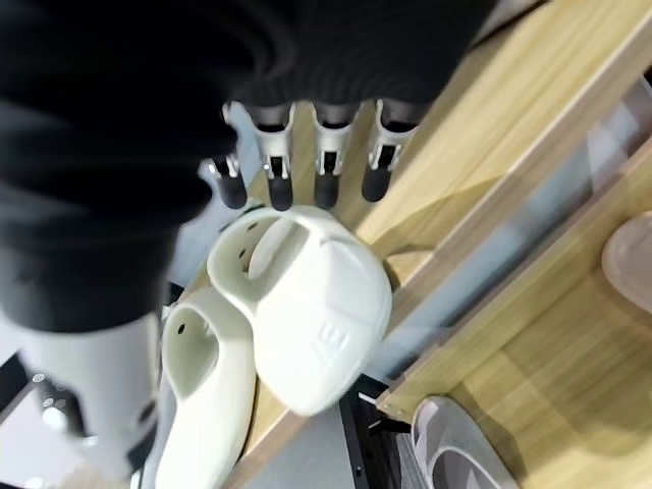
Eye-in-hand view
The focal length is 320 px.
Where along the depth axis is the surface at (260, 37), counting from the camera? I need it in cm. 5.1
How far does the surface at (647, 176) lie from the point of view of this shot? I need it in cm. 35.3
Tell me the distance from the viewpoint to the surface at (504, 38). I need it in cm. 15.1
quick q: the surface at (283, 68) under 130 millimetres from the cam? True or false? true
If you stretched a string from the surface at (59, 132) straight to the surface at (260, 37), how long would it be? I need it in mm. 33
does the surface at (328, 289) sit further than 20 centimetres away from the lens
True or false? false
